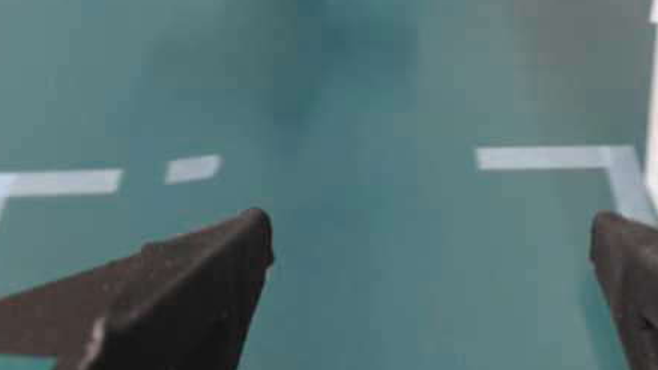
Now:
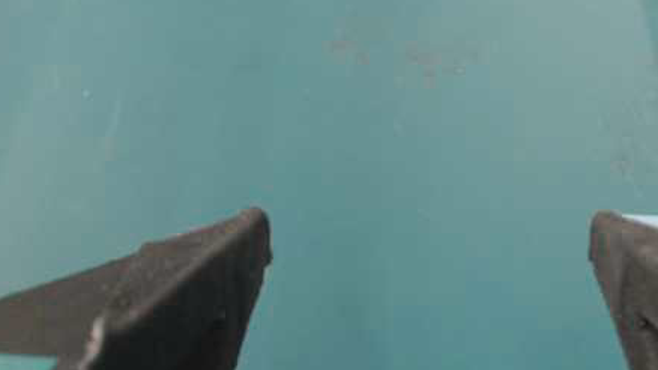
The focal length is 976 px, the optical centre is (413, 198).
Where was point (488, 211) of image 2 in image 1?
out of view
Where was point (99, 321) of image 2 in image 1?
on the gripper
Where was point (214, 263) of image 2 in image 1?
on the gripper
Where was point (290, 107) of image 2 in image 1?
out of view
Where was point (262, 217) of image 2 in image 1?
on the gripper
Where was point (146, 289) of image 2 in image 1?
on the gripper
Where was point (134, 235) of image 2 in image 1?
out of view
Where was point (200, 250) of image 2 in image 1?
on the gripper
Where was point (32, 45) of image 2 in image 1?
out of view
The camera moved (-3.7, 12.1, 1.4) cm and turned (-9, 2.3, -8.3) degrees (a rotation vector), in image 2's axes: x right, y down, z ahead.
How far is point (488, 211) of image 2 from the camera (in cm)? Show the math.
In image 1: out of view, so can't triangulate
Estimated depth ≈ 32.7 cm
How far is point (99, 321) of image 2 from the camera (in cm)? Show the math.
In image 1: it moves with the camera, so can't triangulate
Estimated depth ≈ 9.8 cm
